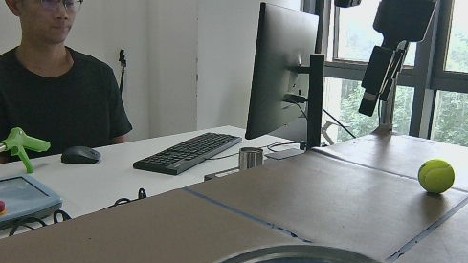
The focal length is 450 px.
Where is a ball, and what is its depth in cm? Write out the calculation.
Position in the image: (437, 176)
Opposite edges: (436, 159), (436, 192)
Span in pixels = 192 - 159 = 33 px
Physical span ≈ 6.3 cm
Distance = focal length × physical span / span in pixels = 450 × 6.3 / 33 = 85.9 cm
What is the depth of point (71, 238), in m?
0.603
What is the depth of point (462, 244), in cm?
65.0
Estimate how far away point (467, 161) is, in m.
1.111
